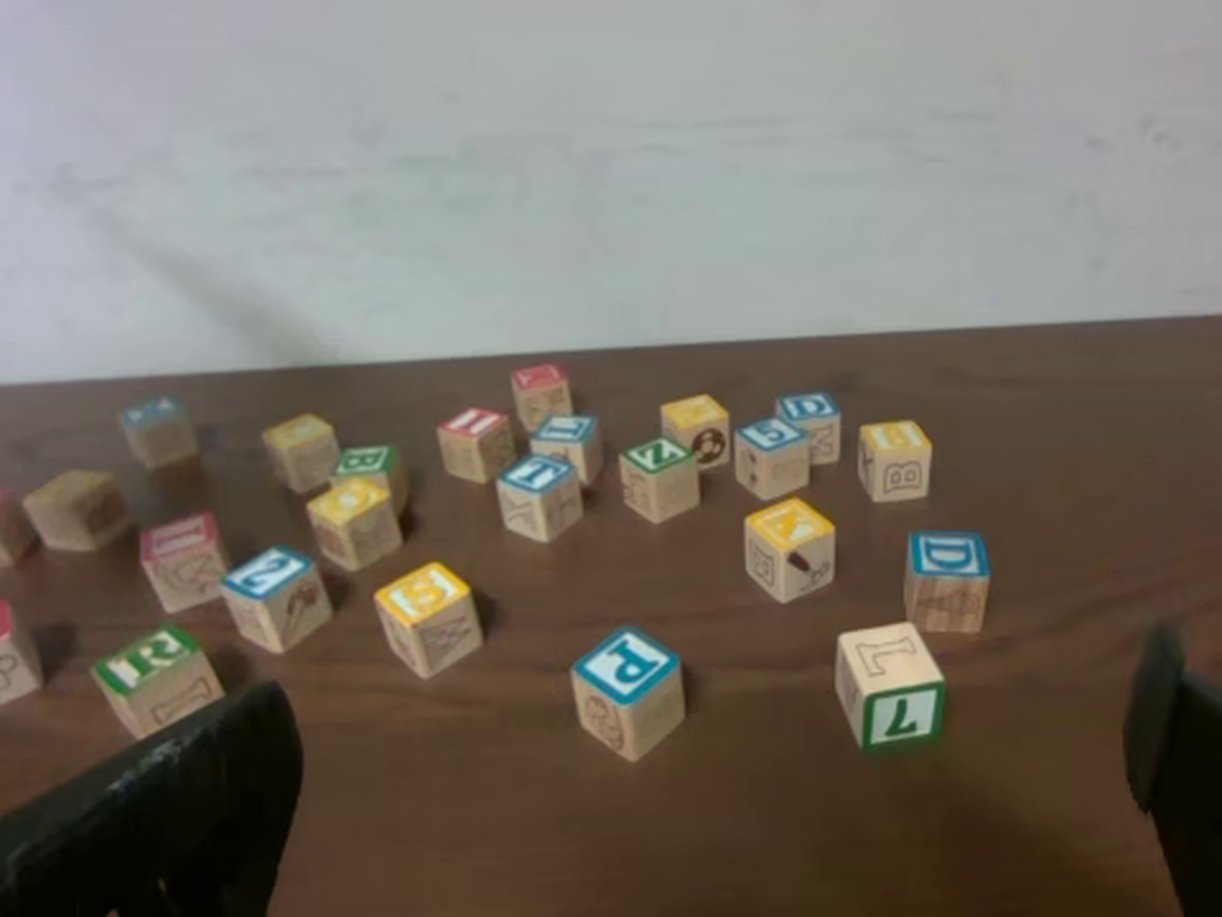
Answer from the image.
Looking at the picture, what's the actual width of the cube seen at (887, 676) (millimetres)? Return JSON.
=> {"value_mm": 39}
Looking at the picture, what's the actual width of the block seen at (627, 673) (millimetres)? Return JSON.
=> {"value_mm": 41}
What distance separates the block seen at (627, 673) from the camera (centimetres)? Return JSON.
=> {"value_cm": 29.5}
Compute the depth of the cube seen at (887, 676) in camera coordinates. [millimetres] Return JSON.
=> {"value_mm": 290}
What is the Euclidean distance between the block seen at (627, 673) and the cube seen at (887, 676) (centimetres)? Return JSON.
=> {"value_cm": 9.2}
